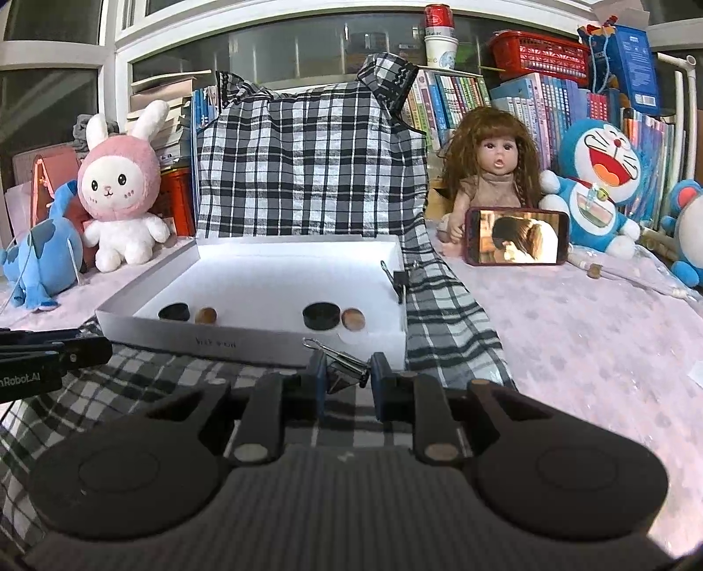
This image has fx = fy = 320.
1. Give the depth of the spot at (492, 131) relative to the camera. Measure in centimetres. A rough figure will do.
Close to 42 centimetres.
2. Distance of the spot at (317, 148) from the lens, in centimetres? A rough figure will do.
About 52 centimetres.
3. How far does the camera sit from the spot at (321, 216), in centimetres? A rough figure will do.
53 centimetres, roughly.
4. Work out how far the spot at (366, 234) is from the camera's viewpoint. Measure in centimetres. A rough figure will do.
Approximately 53 centimetres.
